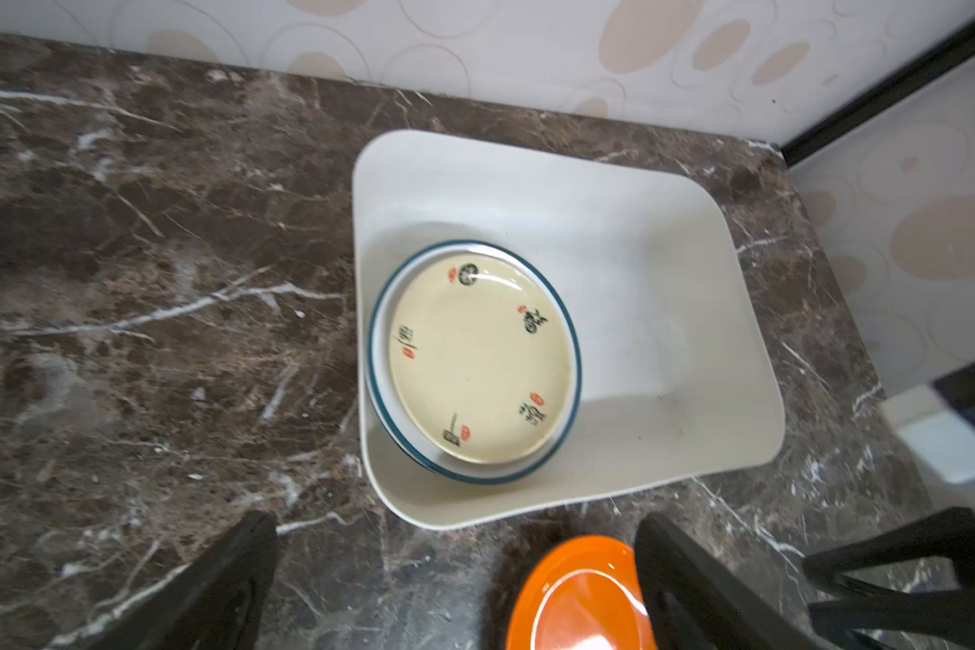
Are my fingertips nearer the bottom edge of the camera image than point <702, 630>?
No
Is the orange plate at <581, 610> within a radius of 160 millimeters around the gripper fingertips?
No
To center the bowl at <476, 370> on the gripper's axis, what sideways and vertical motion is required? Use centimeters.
right by 2.0, down by 7.0
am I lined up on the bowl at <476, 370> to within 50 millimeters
No
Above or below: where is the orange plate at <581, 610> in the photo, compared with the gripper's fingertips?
Below
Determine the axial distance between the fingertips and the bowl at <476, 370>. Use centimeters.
18.1
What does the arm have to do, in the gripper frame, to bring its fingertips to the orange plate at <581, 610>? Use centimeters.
right by 10.3, down by 23.4, forward by 10.4
